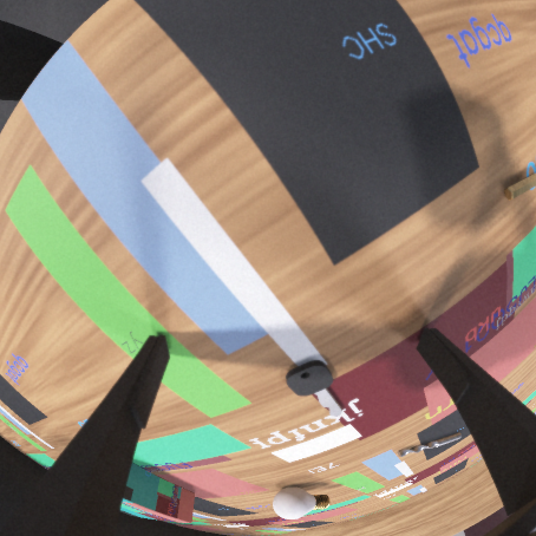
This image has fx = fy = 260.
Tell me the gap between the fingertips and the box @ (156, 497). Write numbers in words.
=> eight inches
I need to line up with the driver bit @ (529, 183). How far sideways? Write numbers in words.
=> right four inches
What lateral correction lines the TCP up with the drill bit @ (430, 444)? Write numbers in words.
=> right six inches
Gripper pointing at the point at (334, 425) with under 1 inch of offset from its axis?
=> no
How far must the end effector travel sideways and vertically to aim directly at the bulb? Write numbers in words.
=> right one inch, then down seven inches
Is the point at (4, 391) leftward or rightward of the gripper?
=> left
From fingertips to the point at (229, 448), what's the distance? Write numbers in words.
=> four inches
